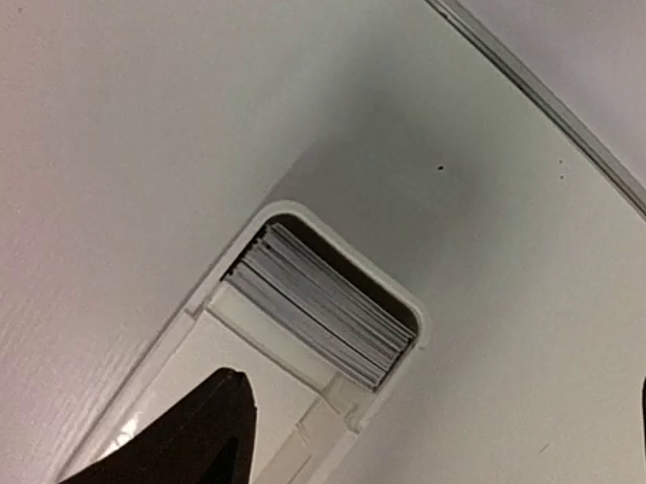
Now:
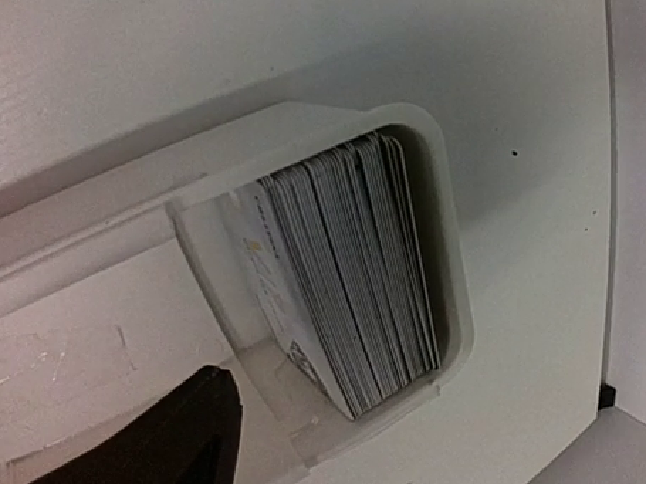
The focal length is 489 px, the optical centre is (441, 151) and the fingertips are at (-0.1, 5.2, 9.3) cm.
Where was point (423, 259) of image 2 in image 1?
[353, 282]
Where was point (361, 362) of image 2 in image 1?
[350, 352]
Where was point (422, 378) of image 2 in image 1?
[408, 348]
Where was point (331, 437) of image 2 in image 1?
[364, 408]
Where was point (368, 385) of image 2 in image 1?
[366, 365]
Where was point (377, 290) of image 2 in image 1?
[331, 307]
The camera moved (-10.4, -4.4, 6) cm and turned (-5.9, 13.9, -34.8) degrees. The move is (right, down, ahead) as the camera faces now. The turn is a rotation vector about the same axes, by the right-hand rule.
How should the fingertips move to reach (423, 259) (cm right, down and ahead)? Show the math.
Same point in image 1: (353, 282)
Lens distortion: small
Without the rotation = (353, 282) rotated by (5.9, -13.9, 34.8) degrees = (181, 126)
Disparity in x = 181 - 423 = -242 px
Pixels from centre = 181 - 441 = -260 px
Depth = (focal length · move right - pixels from centre · move ahead) / disparity = (489 · (-10.4) - (-260) · 6) / (-242) = (-5085.6 - (-1560)) / (-242) = -3525.6 / (-242) = 14.6 cm
Right of the camera = (x - centre x) · depth / focal length = (423 - 441) · 14.6 / 489 = -0.5 cm
Down from the camera = (y - centre y) · depth / focal length = (259 - 151) · 14.6 / 489 = 3.2 cm
From the fingertips = (right, down, depth) - fingertips = (-0.5, 3.2, 14.6) - (-0.1, 5.2, 9.3) = (-0.4, -2.0, 5.3) cm
Between the fingers? no
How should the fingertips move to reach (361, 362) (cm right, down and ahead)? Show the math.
Same point in image 1: (350, 352)
Lens distortion: too large to triangulate
Depth ≈ 13.3 cm
Right of the camera ≈ -2.3 cm
Down from the camera ≈ 6.2 cm
From the fingertips = (right, down, depth) - fingertips = (-2.3, 6.2, 13.3) - (-0.1, 5.2, 9.3) = (-2.2, 1.0, 4.0) cm
Between the fingers? no
